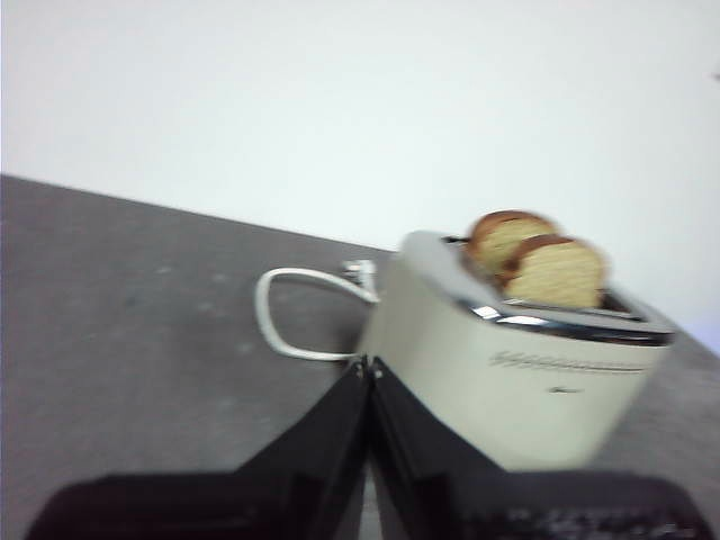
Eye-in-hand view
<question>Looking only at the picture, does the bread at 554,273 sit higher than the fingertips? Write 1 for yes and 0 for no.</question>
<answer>1.</answer>
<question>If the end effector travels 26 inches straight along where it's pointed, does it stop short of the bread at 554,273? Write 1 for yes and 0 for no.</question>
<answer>0</answer>
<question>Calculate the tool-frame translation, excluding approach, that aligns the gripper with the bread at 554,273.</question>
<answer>Go 15.3 centimeters right and 7.8 centimeters down.</answer>
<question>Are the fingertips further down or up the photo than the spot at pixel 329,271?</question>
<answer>In the photo, the fingertips appear further down.</answer>
